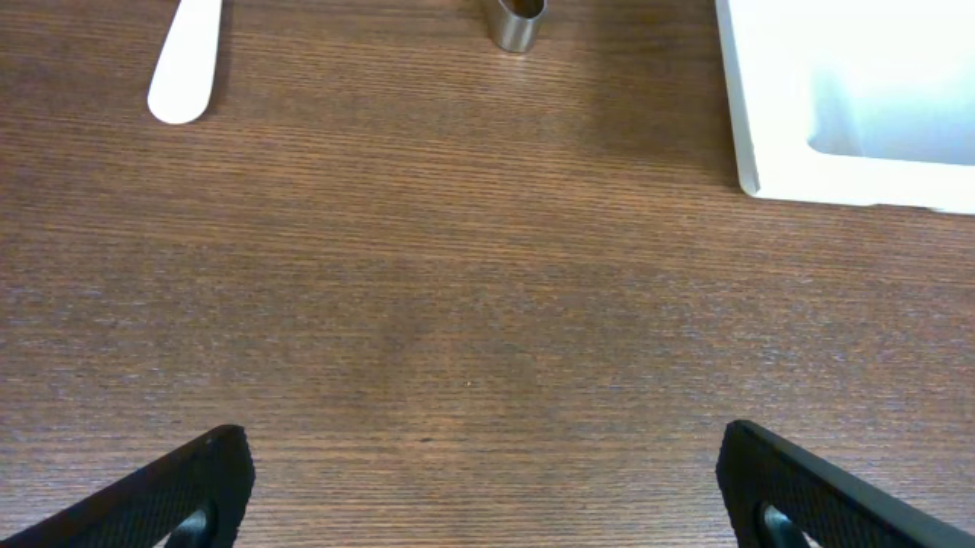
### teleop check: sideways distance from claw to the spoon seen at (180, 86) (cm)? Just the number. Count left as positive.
+12.0

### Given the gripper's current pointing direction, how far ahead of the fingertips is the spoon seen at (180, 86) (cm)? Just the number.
13.4

